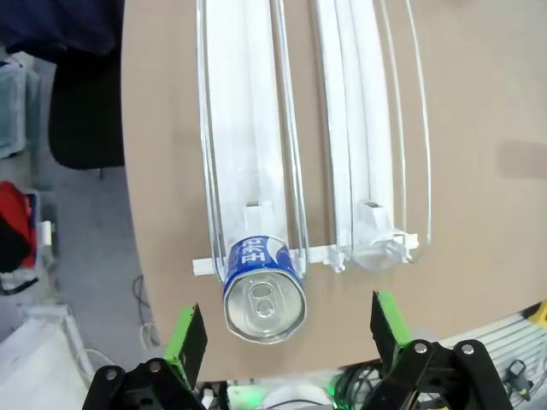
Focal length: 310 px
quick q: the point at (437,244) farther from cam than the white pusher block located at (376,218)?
yes
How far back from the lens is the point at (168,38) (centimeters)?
27.5 centimeters
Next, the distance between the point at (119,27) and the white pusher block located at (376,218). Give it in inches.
32.1 inches
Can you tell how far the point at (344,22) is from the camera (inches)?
11.1 inches
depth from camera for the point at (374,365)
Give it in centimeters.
49.7 centimeters
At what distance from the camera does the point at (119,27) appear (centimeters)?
66.2 centimeters
